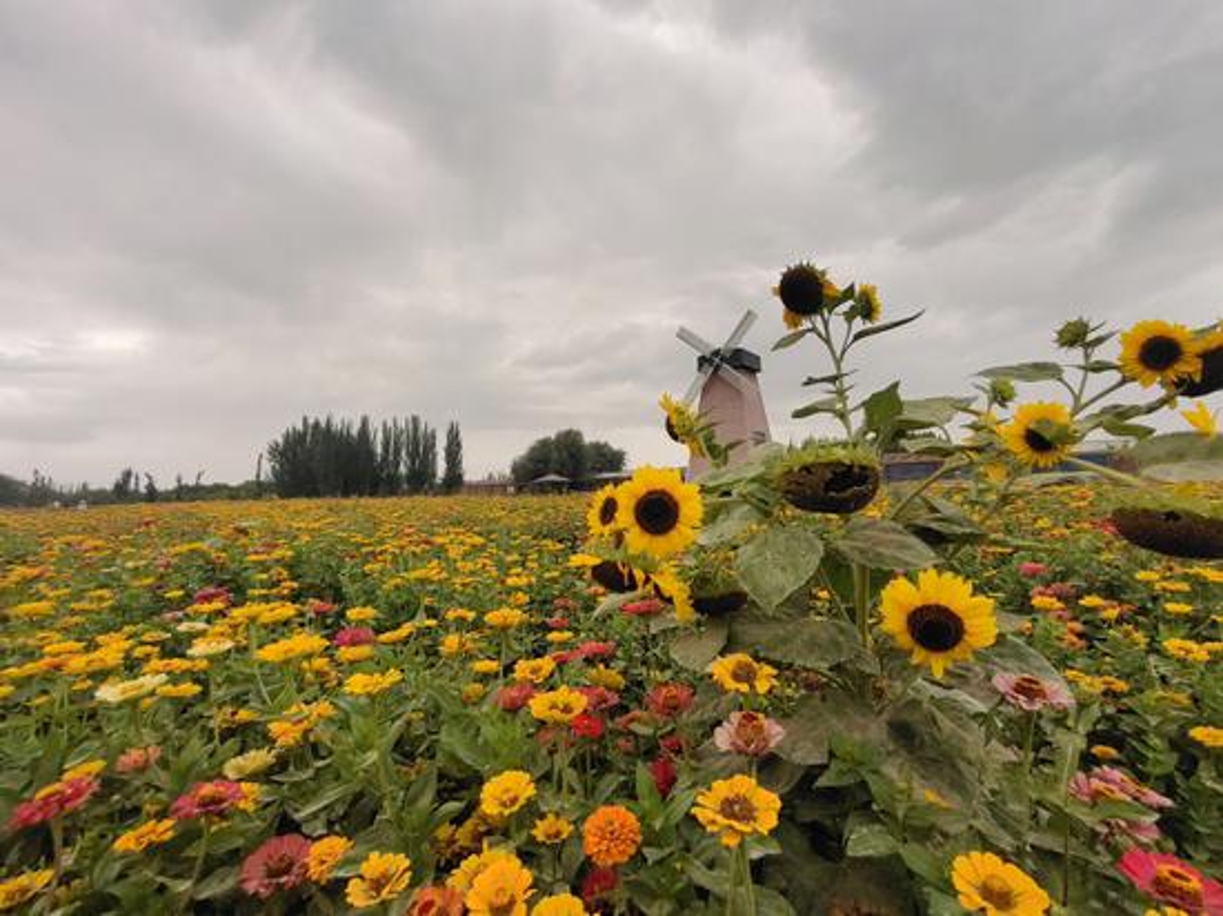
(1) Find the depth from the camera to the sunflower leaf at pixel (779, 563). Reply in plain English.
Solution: The camera sees the sunflower leaf at pixel (779, 563) at a depth of 79.2 centimetres.
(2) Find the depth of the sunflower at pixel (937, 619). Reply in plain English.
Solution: The camera sees the sunflower at pixel (937, 619) at a depth of 78.3 centimetres.
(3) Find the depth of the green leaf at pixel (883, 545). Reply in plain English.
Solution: The camera sees the green leaf at pixel (883, 545) at a depth of 81.7 centimetres.
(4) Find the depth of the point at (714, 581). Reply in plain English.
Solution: The camera sees the point at (714, 581) at a depth of 96.9 centimetres.
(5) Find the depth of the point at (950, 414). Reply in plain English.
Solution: The camera sees the point at (950, 414) at a depth of 93.8 centimetres.
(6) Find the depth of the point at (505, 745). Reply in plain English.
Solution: The camera sees the point at (505, 745) at a depth of 98.3 centimetres.
